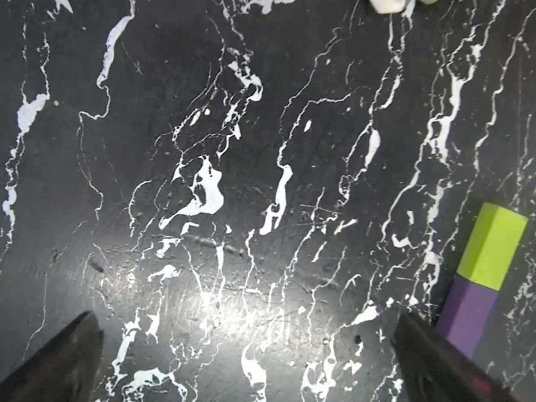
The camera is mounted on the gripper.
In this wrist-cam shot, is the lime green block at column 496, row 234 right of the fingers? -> Yes
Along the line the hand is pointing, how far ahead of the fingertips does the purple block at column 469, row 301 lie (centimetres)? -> Close to 10.4 centimetres.
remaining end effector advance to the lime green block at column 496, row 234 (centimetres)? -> Around 12.5 centimetres forward.
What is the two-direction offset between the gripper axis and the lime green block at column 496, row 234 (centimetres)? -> It's 19.3 centimetres right and 6.9 centimetres down in the gripper's frame.
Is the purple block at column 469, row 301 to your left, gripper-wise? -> No
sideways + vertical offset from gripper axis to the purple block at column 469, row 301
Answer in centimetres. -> In the gripper's frame, pointing the fingers straight at the purple block at column 469, row 301 calls for a shift of 17.3 centimetres right and 11.5 centimetres down.
